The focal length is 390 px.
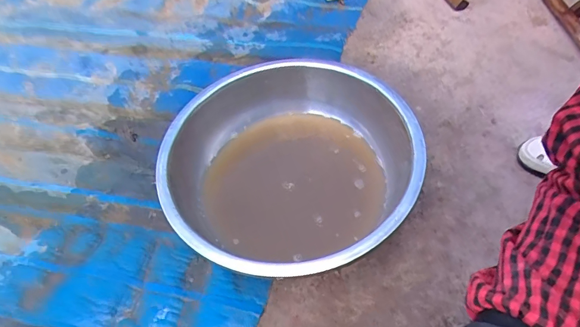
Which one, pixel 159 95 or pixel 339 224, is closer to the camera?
pixel 339 224

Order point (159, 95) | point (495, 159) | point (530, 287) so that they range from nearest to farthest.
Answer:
1. point (530, 287)
2. point (495, 159)
3. point (159, 95)

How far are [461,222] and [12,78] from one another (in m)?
0.976

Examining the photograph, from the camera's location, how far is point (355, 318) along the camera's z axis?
54.8cm

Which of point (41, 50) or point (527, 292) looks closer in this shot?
point (527, 292)

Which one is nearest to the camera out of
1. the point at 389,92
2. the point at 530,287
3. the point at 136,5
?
the point at 530,287

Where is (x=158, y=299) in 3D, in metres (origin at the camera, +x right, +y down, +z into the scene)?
(-0.198, 0.205, 0.587)

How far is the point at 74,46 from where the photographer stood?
0.938m

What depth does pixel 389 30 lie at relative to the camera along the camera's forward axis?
3.063 feet

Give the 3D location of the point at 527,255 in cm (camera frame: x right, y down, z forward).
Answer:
(18.2, 7.0, 29.7)

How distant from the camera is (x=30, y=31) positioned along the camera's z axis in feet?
3.245

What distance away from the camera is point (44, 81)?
859 millimetres

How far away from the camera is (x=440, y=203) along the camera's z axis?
2.079 feet

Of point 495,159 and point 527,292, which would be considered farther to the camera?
point 495,159

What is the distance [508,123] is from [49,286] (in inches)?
32.93

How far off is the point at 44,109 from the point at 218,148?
426 mm

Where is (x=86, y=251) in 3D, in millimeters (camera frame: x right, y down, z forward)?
(-338, 146, 647)

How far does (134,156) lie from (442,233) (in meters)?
0.572

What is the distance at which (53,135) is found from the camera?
78.7 cm

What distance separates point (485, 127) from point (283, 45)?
19.50 inches

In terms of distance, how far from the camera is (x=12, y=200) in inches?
27.88

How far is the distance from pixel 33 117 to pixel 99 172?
226mm

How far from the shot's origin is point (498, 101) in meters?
0.756
